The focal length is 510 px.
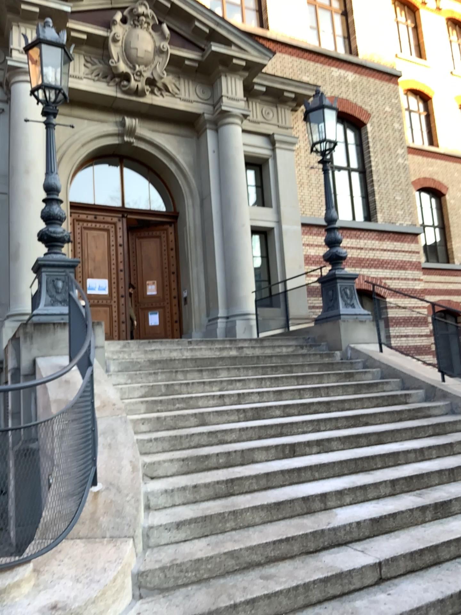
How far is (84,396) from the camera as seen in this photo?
3357mm

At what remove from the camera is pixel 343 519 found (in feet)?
11.6

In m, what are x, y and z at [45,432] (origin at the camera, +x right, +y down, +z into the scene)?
(-0.98, 0.70, 2.73)

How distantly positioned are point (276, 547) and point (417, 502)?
4.24 feet

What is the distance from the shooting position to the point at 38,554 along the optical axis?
2752 mm

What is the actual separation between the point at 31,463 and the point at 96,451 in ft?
3.52

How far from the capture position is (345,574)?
306cm

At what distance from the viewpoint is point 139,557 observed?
294 cm

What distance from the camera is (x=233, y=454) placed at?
4.30 metres

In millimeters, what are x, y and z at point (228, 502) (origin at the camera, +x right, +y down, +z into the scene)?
(-9, 1389, 3533)

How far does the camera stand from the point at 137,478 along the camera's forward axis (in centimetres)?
349

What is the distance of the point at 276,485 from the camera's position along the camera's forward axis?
394 centimetres

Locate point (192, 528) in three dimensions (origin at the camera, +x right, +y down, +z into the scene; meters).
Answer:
(-0.24, 1.48, 3.33)

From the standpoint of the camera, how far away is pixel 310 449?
179 inches
